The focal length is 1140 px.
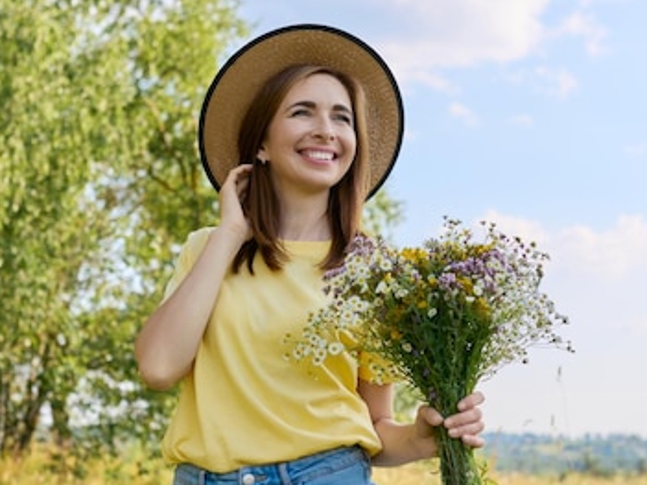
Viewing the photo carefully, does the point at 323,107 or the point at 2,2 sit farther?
the point at 2,2

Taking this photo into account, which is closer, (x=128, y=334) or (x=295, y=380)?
(x=295, y=380)

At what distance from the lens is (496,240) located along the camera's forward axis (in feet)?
8.97

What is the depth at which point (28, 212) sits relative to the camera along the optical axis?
44.1 ft

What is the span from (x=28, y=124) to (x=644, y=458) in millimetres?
8369

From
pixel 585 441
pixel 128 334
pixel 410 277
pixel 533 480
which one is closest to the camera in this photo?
pixel 410 277

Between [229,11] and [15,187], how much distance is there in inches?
180

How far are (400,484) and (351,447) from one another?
27.5 ft

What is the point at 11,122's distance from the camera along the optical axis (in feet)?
42.7

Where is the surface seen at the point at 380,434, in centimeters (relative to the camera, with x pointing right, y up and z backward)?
(14, -47, -279)

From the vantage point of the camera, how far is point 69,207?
1358 centimetres

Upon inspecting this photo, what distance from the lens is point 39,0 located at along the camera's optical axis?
1423cm

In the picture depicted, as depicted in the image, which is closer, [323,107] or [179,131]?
[323,107]

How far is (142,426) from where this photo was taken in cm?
1426

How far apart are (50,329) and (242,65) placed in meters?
11.8

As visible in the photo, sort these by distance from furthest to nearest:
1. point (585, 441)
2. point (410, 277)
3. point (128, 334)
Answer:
point (128, 334), point (585, 441), point (410, 277)

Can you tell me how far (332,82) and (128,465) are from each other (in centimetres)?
1257

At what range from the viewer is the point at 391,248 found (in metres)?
2.73

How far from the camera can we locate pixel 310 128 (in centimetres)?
293

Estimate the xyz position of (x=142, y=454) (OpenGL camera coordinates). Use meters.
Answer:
(-2.30, -2.70, -14.51)

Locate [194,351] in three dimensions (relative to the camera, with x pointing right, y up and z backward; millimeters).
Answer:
(-301, -254, -2665)

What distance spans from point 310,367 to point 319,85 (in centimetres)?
78

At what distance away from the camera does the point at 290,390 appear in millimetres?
2625
